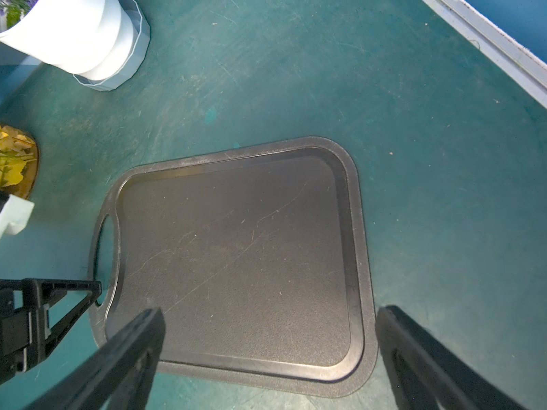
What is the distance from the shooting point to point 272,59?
0.865 ft

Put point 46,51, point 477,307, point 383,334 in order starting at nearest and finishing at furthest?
point 383,334 → point 477,307 → point 46,51

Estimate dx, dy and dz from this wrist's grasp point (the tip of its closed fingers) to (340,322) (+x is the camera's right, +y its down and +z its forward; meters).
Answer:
(0.056, 0.045, 0.106)

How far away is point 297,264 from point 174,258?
0.14 m

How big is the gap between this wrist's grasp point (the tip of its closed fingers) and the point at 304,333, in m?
0.13

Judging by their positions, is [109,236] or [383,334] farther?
[109,236]

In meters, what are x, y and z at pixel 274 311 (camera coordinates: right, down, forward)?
(0.000, 0.092, 0.217)

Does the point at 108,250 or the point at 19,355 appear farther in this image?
the point at 108,250

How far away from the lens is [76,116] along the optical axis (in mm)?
339

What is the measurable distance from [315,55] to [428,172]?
161 mm

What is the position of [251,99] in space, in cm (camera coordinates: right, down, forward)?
(-2.6, -11.4, 26.2)

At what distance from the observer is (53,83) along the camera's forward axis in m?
0.37

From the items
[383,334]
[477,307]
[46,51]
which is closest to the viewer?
[383,334]

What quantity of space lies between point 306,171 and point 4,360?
0.29 m

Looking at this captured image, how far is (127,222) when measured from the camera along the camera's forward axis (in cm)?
27.9

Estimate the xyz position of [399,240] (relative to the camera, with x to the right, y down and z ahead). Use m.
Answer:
(0.106, 0.027, 0.201)

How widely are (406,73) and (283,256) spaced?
0.20 m

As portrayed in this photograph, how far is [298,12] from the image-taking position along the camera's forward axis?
265 millimetres

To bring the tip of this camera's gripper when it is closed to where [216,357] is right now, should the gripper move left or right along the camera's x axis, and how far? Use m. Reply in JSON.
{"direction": "left", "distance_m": 0.056}

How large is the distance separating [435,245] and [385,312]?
13.5 centimetres

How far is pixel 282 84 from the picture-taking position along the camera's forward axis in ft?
0.83

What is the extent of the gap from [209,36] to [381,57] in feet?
0.70

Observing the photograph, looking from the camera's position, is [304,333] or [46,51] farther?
[46,51]

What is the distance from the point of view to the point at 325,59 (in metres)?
0.25

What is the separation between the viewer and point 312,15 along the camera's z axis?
260mm

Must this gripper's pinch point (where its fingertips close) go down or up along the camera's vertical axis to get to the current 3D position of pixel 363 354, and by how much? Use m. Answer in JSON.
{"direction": "down", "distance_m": 0.065}

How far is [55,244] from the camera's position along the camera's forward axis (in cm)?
30.5
